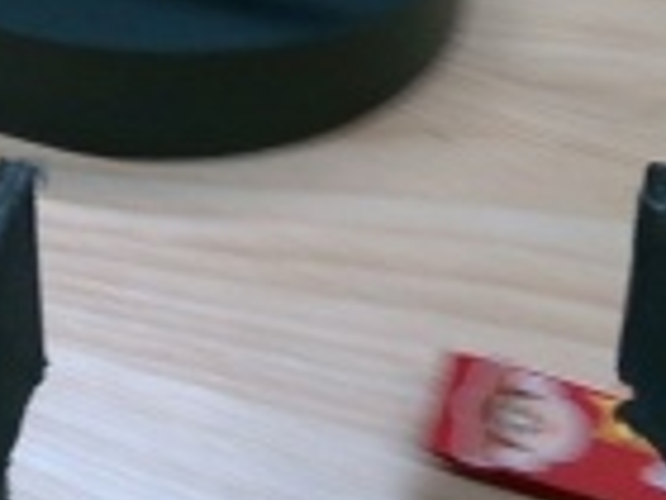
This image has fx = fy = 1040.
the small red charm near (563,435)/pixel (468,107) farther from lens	pixel (468,107)
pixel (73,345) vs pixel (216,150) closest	pixel (73,345)
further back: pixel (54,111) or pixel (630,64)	pixel (630,64)
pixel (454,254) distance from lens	20.7 cm
